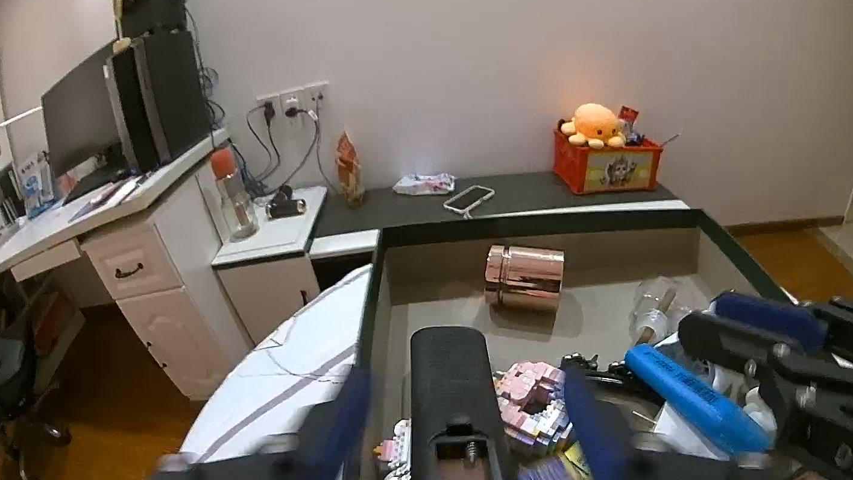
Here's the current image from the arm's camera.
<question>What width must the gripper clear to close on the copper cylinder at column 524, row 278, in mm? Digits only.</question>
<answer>50</answer>
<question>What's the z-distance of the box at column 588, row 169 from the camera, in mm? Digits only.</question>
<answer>1045</answer>
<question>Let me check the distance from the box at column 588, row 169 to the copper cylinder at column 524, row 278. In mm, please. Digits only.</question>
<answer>930</answer>
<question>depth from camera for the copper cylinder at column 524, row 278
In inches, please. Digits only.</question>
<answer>9.5</answer>
